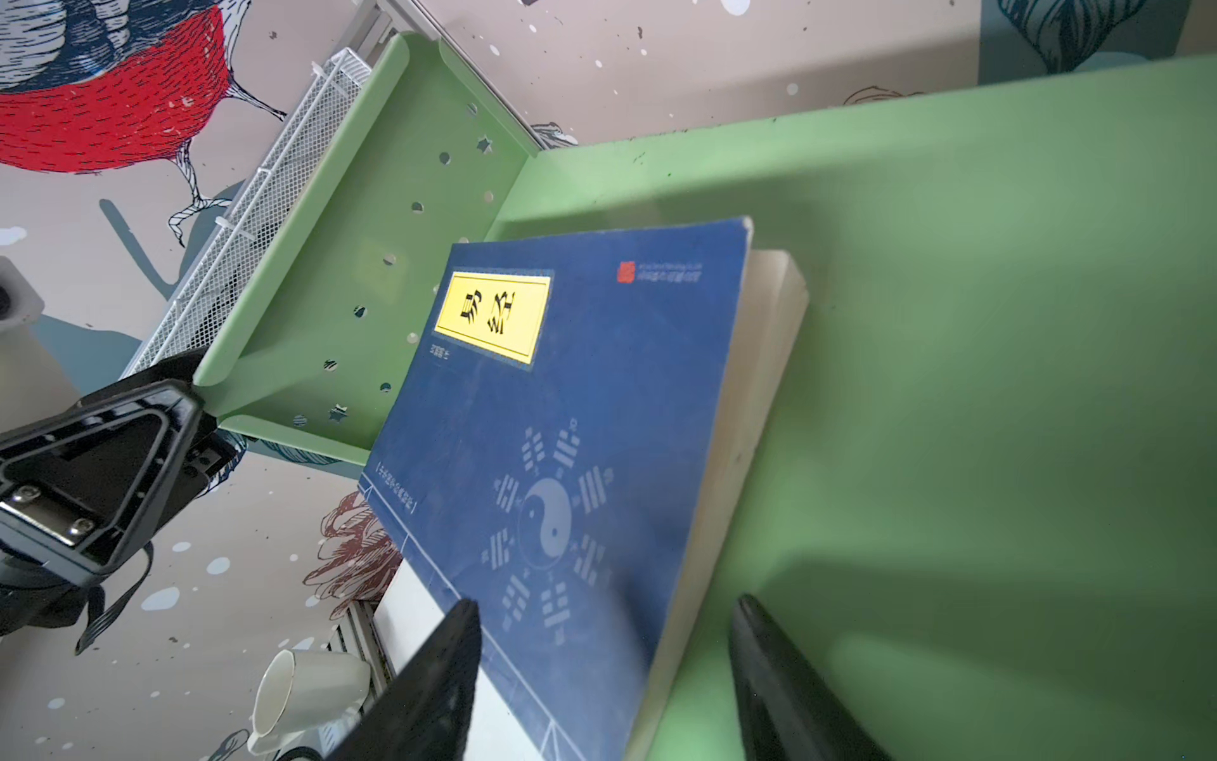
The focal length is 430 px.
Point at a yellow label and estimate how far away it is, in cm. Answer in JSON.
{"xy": [492, 312], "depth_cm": 17.4}
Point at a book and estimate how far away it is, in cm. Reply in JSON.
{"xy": [560, 461], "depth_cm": 12.5}
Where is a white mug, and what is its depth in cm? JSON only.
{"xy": [314, 685], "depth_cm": 53.7}
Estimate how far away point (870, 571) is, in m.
0.089
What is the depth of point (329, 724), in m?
0.571
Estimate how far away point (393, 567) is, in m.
0.737
